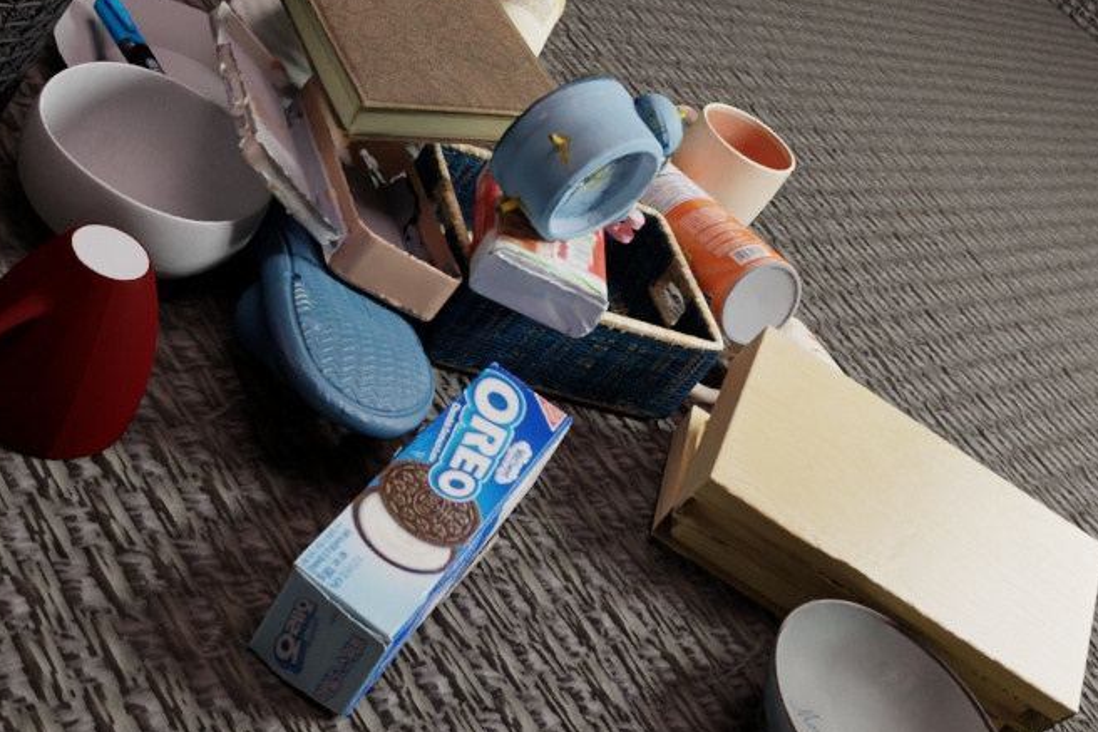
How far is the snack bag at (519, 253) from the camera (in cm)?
88.1
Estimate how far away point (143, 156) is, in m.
0.789
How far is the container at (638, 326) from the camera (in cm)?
96.6
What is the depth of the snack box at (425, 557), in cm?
74.5
